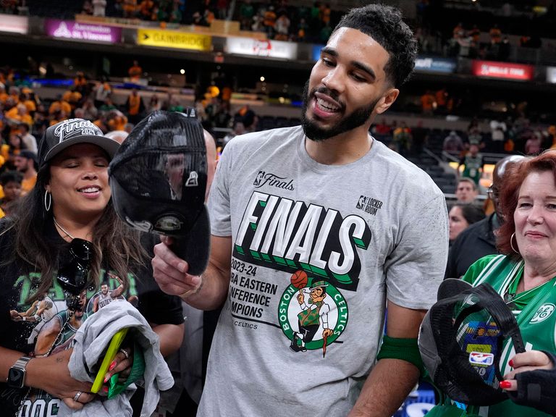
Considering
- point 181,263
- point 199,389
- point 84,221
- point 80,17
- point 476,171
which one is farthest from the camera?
point 80,17

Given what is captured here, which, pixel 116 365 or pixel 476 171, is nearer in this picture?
pixel 116 365

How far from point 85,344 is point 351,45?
3.40 feet

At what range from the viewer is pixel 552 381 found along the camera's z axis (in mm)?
1377

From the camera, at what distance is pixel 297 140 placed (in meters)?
1.86

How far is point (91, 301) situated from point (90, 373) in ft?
0.79

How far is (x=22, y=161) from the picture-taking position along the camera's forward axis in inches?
258

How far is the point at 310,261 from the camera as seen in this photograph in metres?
1.69

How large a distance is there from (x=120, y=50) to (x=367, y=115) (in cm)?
2208

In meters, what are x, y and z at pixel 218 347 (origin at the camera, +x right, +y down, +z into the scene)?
(-0.16, 0.38, 1.82)

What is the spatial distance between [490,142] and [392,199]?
20.2m

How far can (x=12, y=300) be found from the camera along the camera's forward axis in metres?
1.87

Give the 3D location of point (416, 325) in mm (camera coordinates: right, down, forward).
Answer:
(360, 304, 1698)

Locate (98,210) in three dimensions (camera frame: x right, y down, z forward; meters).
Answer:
(-0.55, 0.01, 2.04)

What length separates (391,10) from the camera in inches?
69.9

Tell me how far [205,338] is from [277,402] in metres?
0.74

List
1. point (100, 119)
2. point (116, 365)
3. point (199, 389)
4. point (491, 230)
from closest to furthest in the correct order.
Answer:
1. point (116, 365)
2. point (199, 389)
3. point (491, 230)
4. point (100, 119)

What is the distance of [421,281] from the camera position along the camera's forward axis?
1.69m

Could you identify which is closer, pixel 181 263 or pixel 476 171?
pixel 181 263

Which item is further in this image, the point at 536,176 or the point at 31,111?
the point at 31,111

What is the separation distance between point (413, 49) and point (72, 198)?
1.08m

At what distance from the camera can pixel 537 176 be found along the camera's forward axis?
1781mm

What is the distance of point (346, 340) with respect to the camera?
1685 mm
